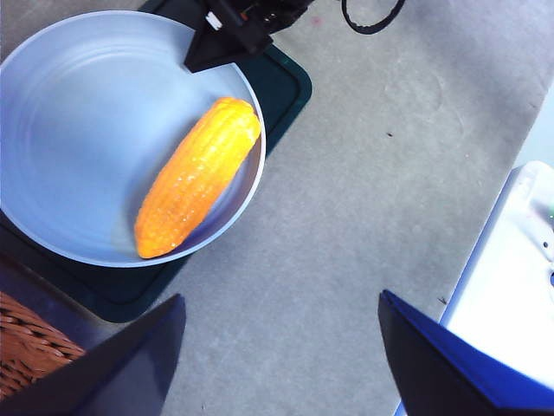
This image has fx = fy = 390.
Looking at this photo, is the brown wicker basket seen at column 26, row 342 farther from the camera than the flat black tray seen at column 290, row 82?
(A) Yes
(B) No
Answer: B
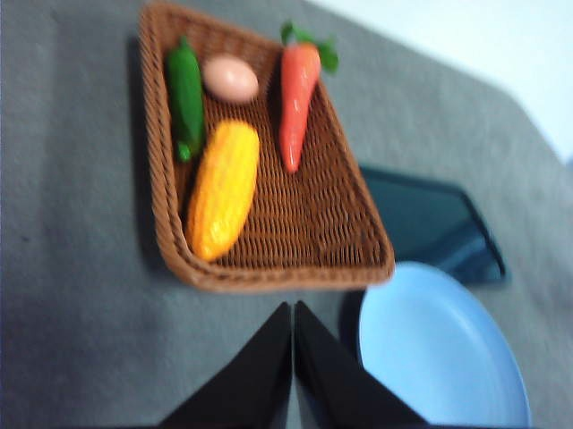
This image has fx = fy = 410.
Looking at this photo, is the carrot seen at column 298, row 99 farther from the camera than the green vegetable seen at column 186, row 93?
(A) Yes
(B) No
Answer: A
